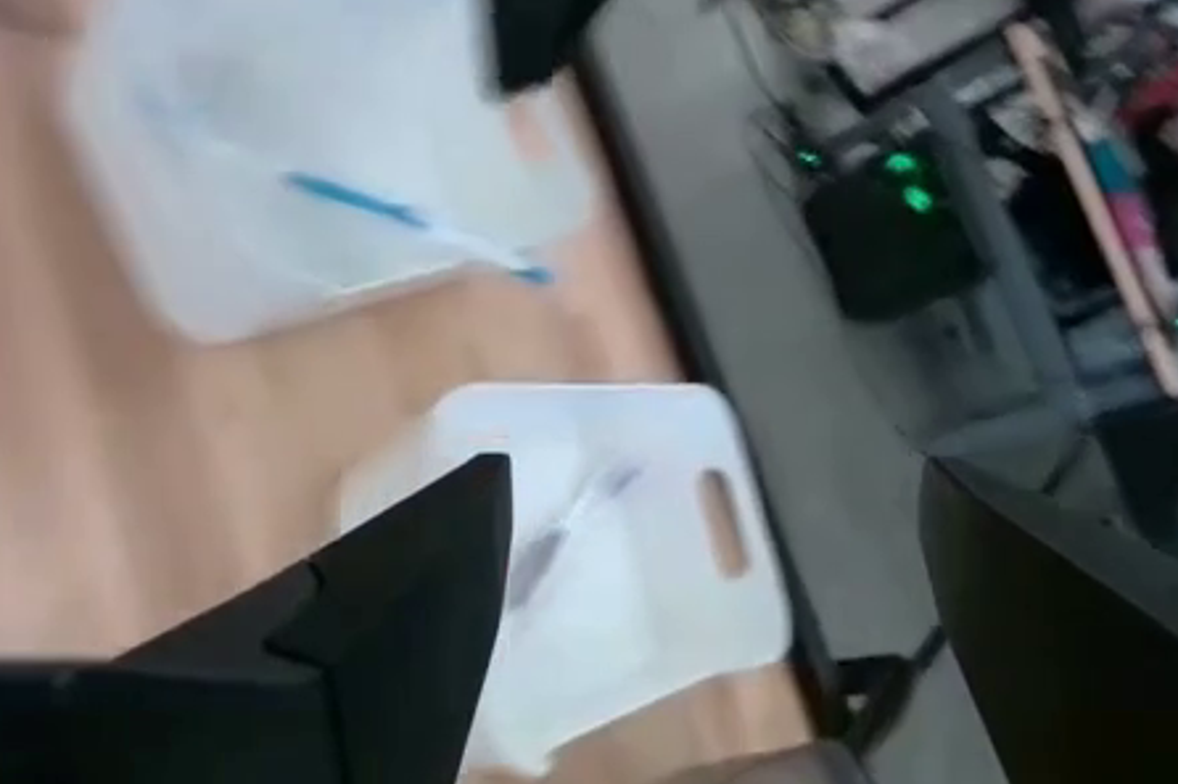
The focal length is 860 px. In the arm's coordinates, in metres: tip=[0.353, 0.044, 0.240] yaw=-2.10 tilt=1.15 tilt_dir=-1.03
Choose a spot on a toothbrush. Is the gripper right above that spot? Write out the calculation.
Toothbrush: pixel (328, 191)
Spot straight below the gripper: (57, 719)
Gap right in the picture ~ 0.026 m
Gap up in the picture ~ 0.212 m
Picture right, in the arm's axes = (cos(yaw), sin(yaw)) = (cos(-2.10), sin(-2.10)) = (-0.505, -0.863)
Picture up, in the arm's axes = (-sin(yaw), cos(yaw)) = (0.863, -0.505)
Move = gap right * picture right + gap up * picture up = 0.026 * (-0.505, -0.863) + 0.212 * (0.863, -0.505) = (0.170, -0.129) m
New position = tip + move = (0.353, 0.044) + (0.170, -0.129) = (0.523, -0.085) m
Length of the move = sqrt(0.170**2 + (-0.129)**2) = 0.213 m
Lined up (within 0.02 m)? 0.213 >= 0.02, so no
